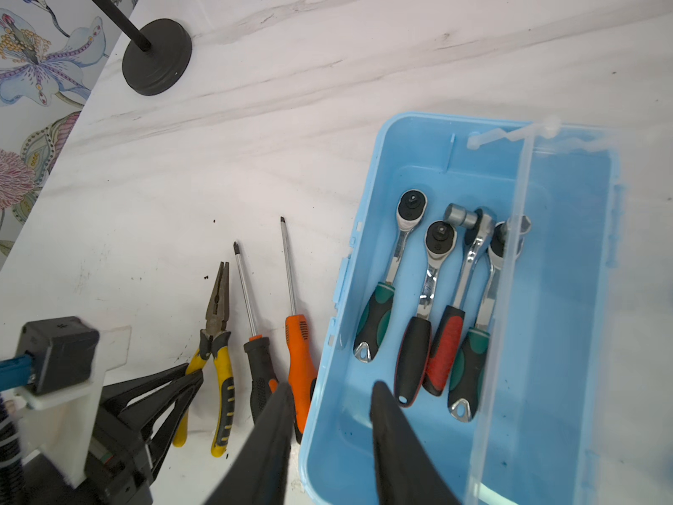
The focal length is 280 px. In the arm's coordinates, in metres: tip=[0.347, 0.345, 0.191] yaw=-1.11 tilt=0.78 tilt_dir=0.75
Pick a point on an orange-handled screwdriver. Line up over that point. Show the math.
Orange-handled screwdriver: pixel (300, 349)
Spot straight below the gripper: (376, 354)
Gap right in the picture ≈ -0.068 m
Gap up in the picture ≈ 0.002 m
Picture right, in the arm's axes = (cos(yaw), sin(yaw)) = (cos(-1.11), sin(-1.11)) = (0.445, -0.896)
Picture up, in the arm's axes = (-sin(yaw), cos(yaw)) = (0.896, 0.445)
Move = gap right × picture right + gap up × picture up = -0.068 × (0.445, -0.896) + 0.002 × (0.896, 0.445) = (-0.028, 0.062) m
Goal = tip + move = (0.347, 0.345) + (-0.028, 0.062) = (0.319, 0.407) m
Length of the move = √((-0.028)² + 0.062²) = 0.068 m
Lined up to begin with (within 0.02 m)? 0.068 ≥ 0.02, so no
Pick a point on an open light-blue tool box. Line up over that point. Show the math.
Open light-blue tool box: pixel (415, 152)
Spot straight below the gripper: (376, 354)
Gap right in the picture ≈ 0.046 m
Gap up in the picture ≈ 0.166 m
Picture right, in the arm's axes = (cos(yaw), sin(yaw)) = (cos(-1.11), sin(-1.11)) = (0.445, -0.896)
Picture up, in the arm's axes = (-sin(yaw), cos(yaw)) = (0.896, 0.445)
Move = gap right × picture right + gap up × picture up = 0.046 × (0.445, -0.896) + 0.166 × (0.896, 0.445) = (0.169, 0.033) m
Goal = tip + move = (0.347, 0.345) + (0.169, 0.033) = (0.516, 0.378) m
Length of the move = √(0.169² + 0.033²) = 0.172 m
Lined up to begin with (within 0.02 m)? 0.172 ≥ 0.02, so no
